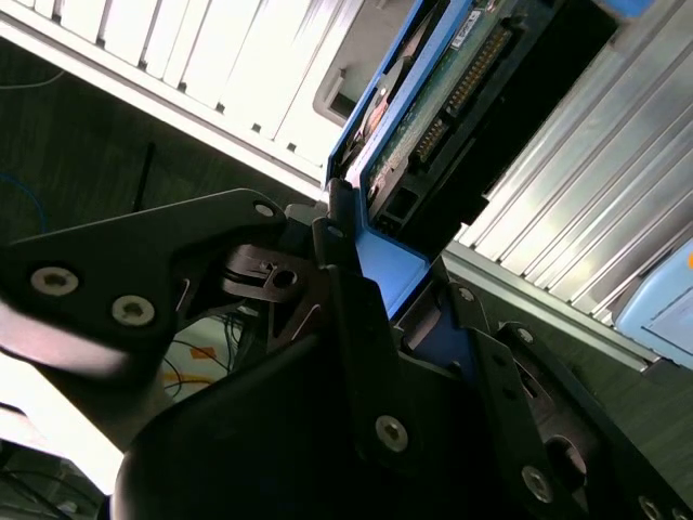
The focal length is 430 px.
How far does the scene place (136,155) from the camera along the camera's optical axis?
1.281m

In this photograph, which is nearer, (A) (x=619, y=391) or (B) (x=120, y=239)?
(B) (x=120, y=239)

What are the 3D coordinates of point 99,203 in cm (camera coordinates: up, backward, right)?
(17.6, -136.3, -79.0)

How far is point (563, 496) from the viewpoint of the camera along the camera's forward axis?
0.071m

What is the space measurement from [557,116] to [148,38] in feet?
1.313

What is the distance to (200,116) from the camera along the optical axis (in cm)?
43.1

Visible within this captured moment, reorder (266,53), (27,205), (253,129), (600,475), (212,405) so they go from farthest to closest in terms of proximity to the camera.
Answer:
(27,205), (253,129), (266,53), (600,475), (212,405)

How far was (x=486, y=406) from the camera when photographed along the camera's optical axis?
83 mm

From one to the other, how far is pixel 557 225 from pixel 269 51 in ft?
1.189

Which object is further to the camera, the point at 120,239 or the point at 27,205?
the point at 27,205

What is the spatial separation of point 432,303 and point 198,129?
380mm

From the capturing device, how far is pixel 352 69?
39.9cm

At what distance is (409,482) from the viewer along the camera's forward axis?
0.219 feet

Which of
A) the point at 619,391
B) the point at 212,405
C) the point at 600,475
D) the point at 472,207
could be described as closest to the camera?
the point at 212,405

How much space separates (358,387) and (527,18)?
0.297ft

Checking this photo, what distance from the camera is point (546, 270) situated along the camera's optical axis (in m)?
0.520

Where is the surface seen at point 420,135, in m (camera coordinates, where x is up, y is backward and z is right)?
(0.035, -0.122, 0.021)

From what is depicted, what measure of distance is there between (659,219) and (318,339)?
54.2cm

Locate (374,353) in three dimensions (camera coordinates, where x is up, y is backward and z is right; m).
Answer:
(-0.018, -0.081, 0.005)

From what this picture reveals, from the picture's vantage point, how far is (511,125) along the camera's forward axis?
10.9cm

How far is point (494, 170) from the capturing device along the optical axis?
11.6cm

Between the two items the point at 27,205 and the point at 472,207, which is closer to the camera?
the point at 472,207
